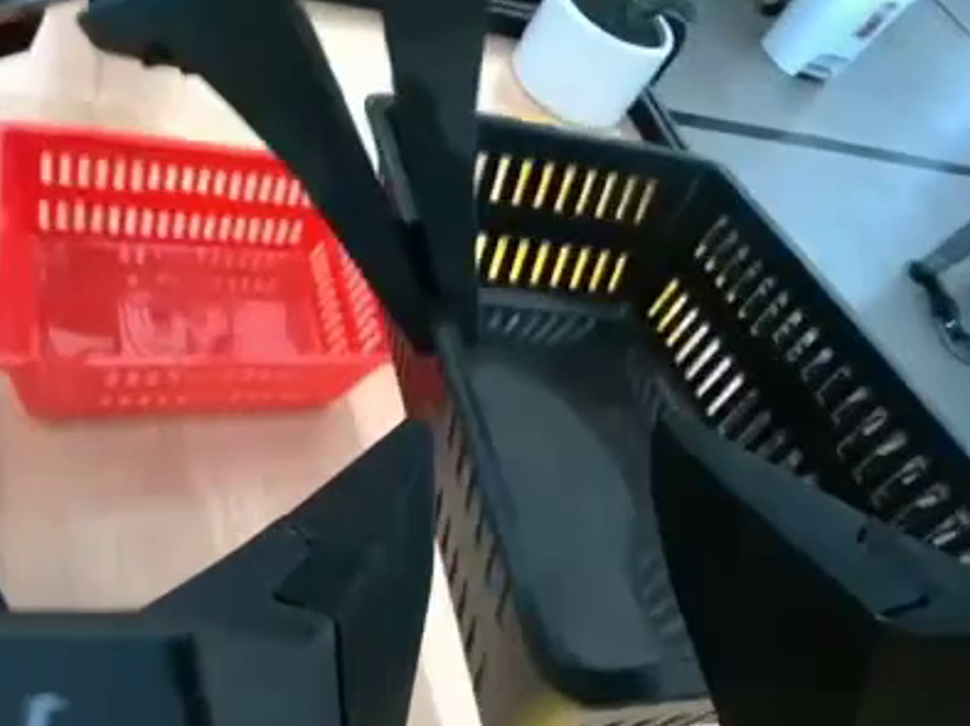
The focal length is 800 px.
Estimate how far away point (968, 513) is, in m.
0.140
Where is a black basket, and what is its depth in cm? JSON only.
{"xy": [656, 306], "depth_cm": 22.3}
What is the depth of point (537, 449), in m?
0.174
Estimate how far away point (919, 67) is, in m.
3.735
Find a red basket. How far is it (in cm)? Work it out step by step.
Pixel: (180, 303)
Edge pixels: (180, 410), (195, 145)
Apparent size = √((195 − 180)² + (410 − 145)²) = 265 px
True size ≈ 11.4 cm
Distance = focal length × true size / apparent size = 800 × 11.4 / 265 = 34.4 cm
